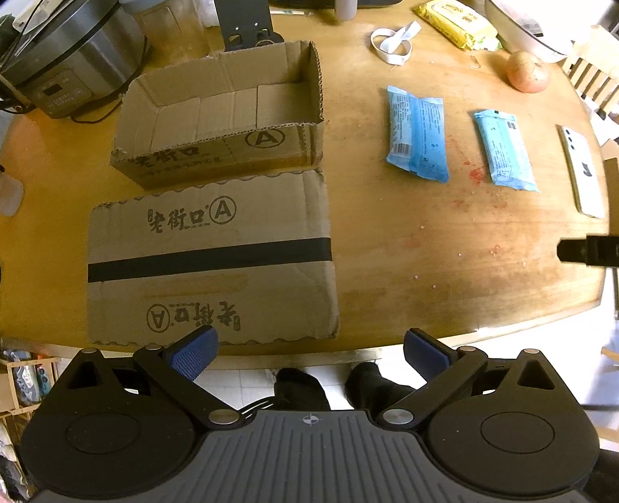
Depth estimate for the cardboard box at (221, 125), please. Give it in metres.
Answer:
0.315 metres.
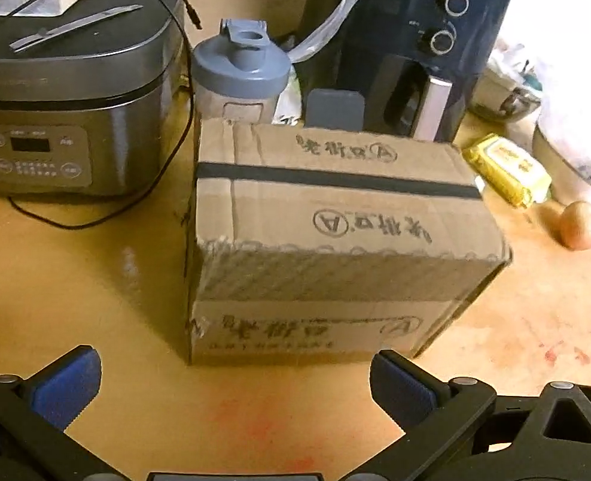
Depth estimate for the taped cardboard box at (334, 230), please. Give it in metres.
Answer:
0.287 metres.
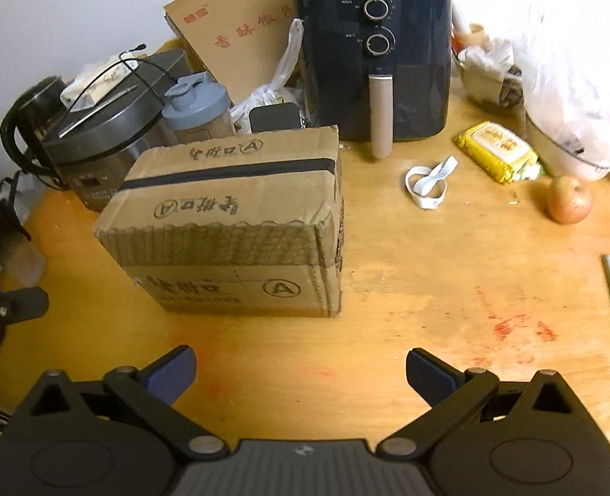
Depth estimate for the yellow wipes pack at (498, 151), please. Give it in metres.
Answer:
0.431 metres.
